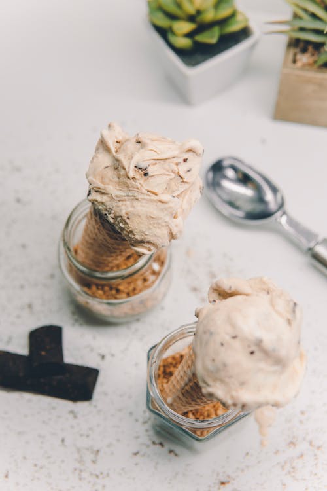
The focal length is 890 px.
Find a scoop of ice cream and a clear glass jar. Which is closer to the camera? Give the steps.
Scoop of ice cream: at (249, 344), depth ~ 46.6 cm
Clear glass jar: at (169, 416), depth ~ 56.1 cm
Comparison: 46.6 < 56.1
Closer to the camera: scoop of ice cream
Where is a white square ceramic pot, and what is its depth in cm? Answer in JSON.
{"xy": [208, 69], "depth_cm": 70.6}
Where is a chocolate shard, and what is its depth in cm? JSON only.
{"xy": [46, 351], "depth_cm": 63.2}
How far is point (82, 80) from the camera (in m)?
0.750
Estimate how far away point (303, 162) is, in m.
0.718
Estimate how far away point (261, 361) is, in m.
0.469
